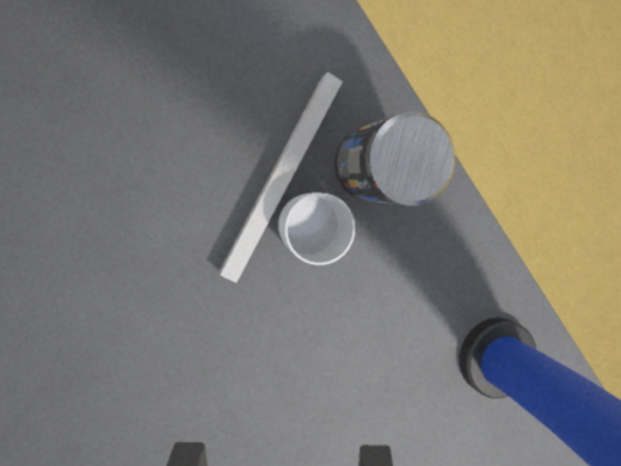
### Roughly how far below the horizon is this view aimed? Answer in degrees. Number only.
76

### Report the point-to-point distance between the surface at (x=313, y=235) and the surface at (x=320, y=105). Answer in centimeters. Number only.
12.5

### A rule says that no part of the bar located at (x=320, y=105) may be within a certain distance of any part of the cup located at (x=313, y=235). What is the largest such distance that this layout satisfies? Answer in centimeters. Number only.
0.9

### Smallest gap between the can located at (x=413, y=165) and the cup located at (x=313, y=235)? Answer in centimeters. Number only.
1.7

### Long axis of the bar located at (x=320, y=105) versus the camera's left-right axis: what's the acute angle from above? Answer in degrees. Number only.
61

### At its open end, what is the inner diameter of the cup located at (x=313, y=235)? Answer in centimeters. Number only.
6.1

